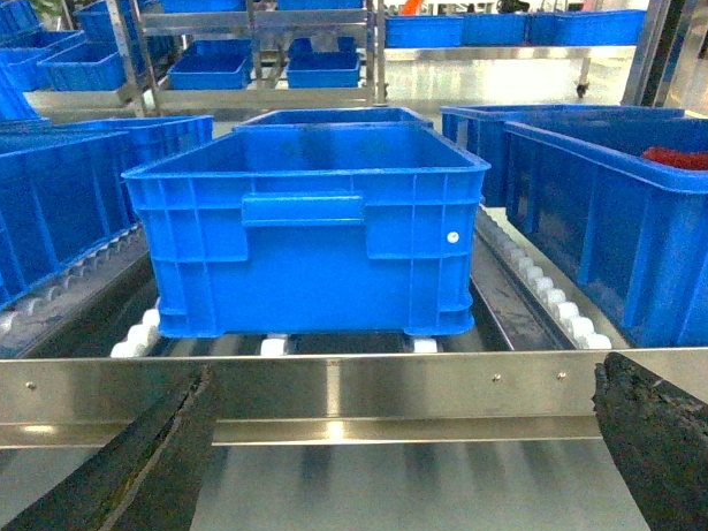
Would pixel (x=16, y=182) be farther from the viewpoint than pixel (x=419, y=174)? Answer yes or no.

Yes

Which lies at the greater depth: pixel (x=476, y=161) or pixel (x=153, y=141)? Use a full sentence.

Comparing pixel (x=153, y=141) and pixel (x=476, y=161), the more distant object is pixel (x=153, y=141).

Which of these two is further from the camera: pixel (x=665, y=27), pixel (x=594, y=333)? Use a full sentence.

Comparing pixel (x=594, y=333) and pixel (x=665, y=27), the more distant object is pixel (x=665, y=27).

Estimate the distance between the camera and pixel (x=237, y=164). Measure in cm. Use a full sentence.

The scene depth at pixel (x=237, y=164) is 74.9 centimeters.

